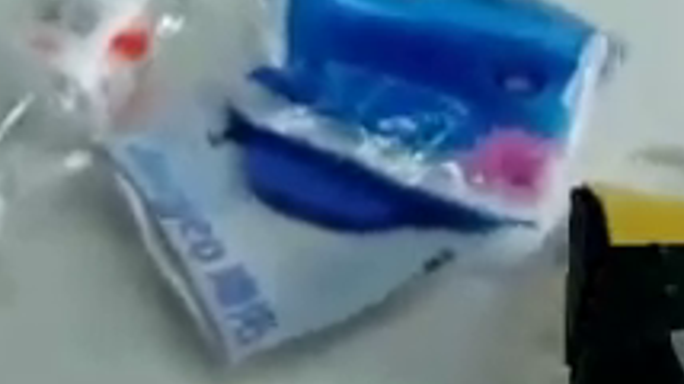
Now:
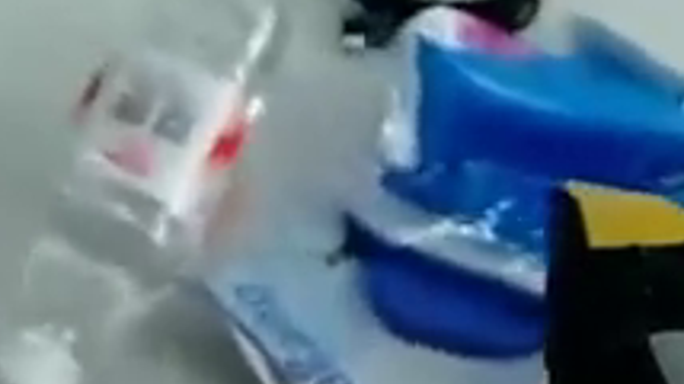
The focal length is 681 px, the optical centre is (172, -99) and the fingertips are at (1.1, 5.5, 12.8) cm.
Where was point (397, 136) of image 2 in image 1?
[272, 42]
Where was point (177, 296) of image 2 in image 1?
[90, 161]
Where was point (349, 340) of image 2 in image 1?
[219, 199]
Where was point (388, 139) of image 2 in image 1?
[265, 45]
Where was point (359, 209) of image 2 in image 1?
[237, 100]
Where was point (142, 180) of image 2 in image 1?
[54, 59]
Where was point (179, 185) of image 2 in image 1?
[87, 68]
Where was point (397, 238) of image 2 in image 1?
[266, 124]
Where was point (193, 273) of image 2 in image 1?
[100, 142]
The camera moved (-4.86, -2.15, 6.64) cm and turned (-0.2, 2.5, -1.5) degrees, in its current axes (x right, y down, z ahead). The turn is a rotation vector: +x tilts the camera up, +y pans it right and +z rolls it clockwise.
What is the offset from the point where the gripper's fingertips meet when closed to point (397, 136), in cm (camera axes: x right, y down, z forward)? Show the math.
Match in image 1: (272, 42)
Lens distortion: too large to triangulate
Estimated depth ~ 20.5 cm
Right of the camera ~ 7.4 cm
Down from the camera ~ 7.7 cm
Offset = (right, down, depth) - fingertips = (7.4, 7.7, 20.5) - (1.1, 5.5, 12.8) = (6.3, 2.2, 7.7) cm
If I closed now, would that point be between the fingertips? no
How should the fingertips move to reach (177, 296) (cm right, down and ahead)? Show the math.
Match in image 1: (90, 161)
Lens distortion: too large to triangulate
Estimated depth ~ 19.5 cm
Right of the camera ~ 0.1 cm
Down from the camera ~ 12.9 cm
Offset = (right, down, depth) - fingertips = (0.1, 12.9, 19.5) - (1.1, 5.5, 12.8) = (-1.0, 7.4, 6.7) cm
If I closed now, would that point be between the fingertips? no
